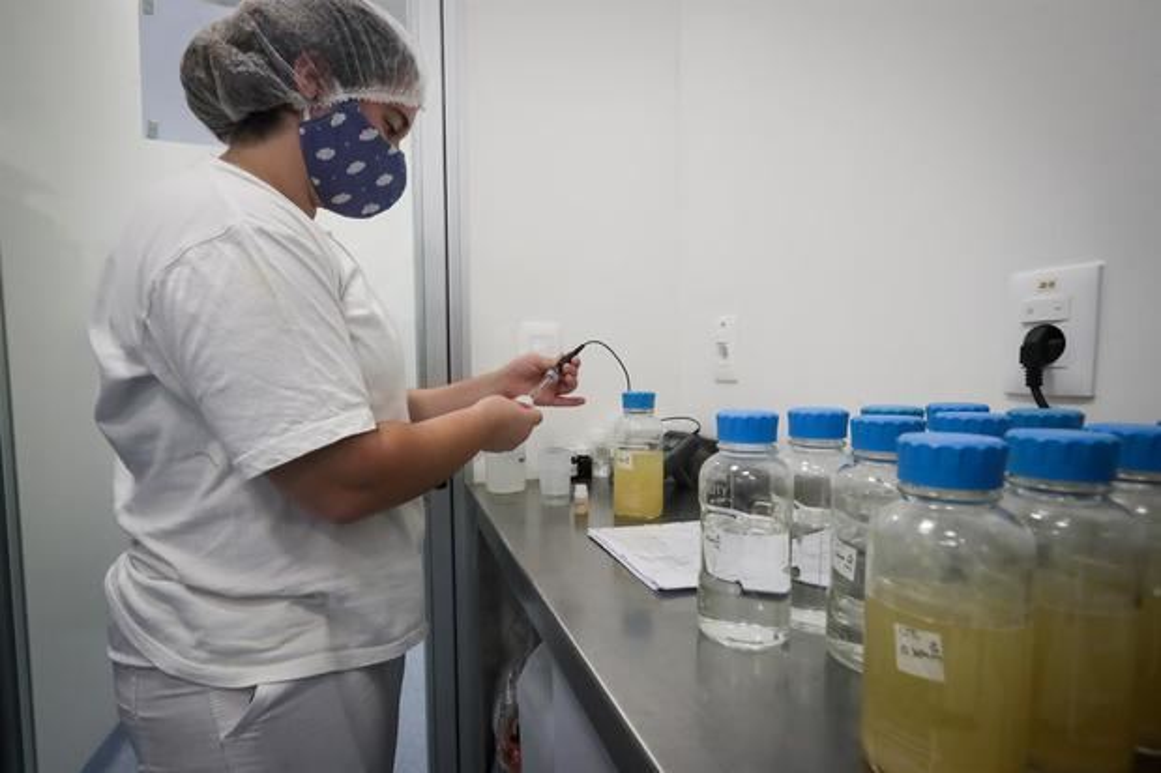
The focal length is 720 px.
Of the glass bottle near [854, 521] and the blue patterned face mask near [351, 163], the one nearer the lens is the glass bottle.
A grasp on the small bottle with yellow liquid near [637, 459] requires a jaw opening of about 2.9 inches.
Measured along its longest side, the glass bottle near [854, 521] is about 7.9 inches.
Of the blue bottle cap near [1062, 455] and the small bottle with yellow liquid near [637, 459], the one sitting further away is the small bottle with yellow liquid.
